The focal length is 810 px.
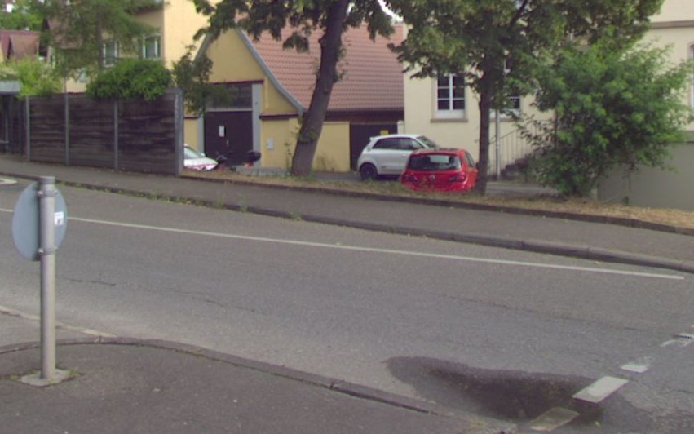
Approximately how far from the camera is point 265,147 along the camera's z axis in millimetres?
33336

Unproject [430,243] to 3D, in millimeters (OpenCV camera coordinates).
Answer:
(1022, 302, 10242)

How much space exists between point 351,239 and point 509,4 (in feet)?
14.5

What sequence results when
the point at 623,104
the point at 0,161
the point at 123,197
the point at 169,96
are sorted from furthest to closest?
the point at 0,161 > the point at 169,96 > the point at 123,197 > the point at 623,104

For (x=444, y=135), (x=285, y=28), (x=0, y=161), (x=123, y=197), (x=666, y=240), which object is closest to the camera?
(x=666, y=240)

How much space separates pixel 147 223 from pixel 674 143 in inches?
311

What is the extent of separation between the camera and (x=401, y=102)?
37104 millimetres

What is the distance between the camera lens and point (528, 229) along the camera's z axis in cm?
1062

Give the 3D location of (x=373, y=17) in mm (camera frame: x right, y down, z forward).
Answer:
(671, -5028, 20770)

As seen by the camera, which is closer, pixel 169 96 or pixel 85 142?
pixel 169 96

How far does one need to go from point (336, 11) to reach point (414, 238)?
8.84 metres

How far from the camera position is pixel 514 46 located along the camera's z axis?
1315 cm

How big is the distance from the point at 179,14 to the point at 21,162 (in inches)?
571

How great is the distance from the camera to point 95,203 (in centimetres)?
1520

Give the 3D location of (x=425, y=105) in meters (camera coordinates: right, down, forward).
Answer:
(2.84, -3.97, 29.66)

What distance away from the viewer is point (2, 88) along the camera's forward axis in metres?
29.6

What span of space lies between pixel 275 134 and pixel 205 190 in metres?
16.9

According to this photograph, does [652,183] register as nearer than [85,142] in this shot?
Yes

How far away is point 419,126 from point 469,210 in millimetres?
17423

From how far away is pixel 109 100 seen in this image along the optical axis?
21011mm

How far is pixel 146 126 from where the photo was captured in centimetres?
1959

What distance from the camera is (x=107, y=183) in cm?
1797

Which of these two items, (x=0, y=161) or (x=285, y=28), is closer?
(x=285, y=28)
